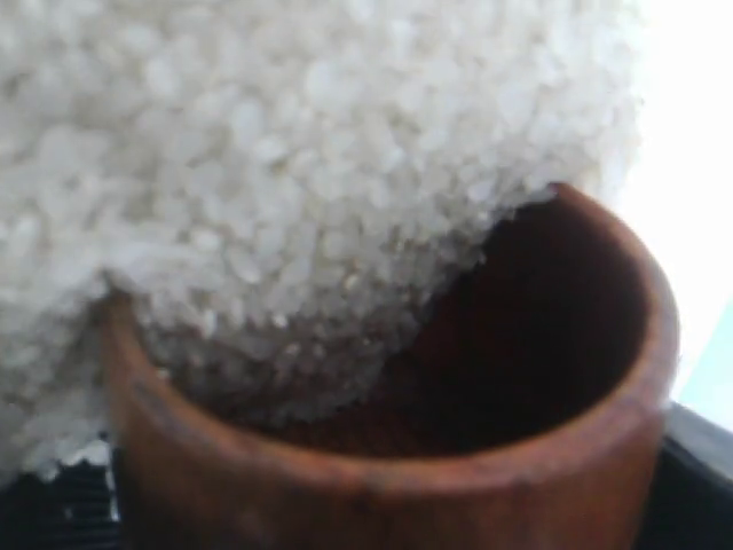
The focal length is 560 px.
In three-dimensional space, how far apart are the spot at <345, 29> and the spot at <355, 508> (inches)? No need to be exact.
roughly 2 inches

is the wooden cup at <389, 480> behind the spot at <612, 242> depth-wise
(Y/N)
N

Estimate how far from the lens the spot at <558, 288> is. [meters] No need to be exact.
Depth: 0.10 meters.

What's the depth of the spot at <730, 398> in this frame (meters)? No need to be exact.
It's roughly 0.36 meters from the lens.

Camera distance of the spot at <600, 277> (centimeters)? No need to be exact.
I'd estimate 9 centimeters.

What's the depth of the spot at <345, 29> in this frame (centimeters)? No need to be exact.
I'd estimate 6 centimeters.

